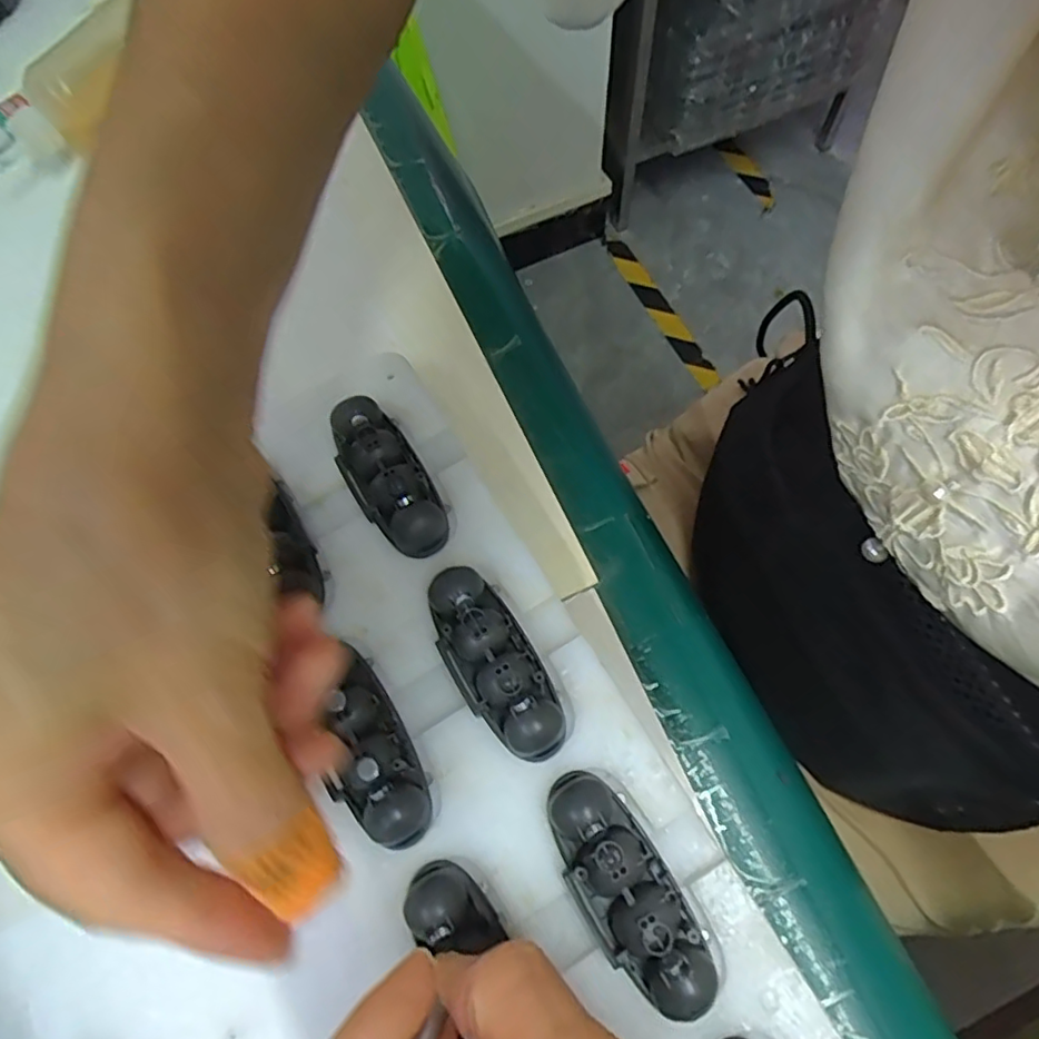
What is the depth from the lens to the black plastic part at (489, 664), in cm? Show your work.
Edges: (438, 574), (549, 758)
Actual size parallel to the image plane ≈ 6.5 cm
Size in pixels = √((549 − 438)² + (758 − 574)²) = 215 px
Focal length ≈ 660 px
Depth = focal length × actual size ÷ size in pixels = 660 × 6.5 ÷ 215 = 20.0 cm
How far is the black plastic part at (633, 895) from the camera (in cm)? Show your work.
Edges: (558, 778), (700, 1017)
Actual size parallel to the image plane ≈ 7.4 cm
Size in pixels = √((700 − 558)² + (1017 − 778)²) = 278 px
Depth = focal length × actual size ÷ size in pixels = 660 × 7.4 ÷ 278 = 17.6 cm
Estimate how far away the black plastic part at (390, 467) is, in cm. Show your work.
Edges: (342, 400), (432, 555)
Actual size parallel to the image plane ≈ 6.1 cm
Size in pixels = √((432 − 342)² + (555 − 400)²) = 179 px
Depth = focal length × actual size ÷ size in pixels = 660 × 6.1 ÷ 179 = 22.5 cm
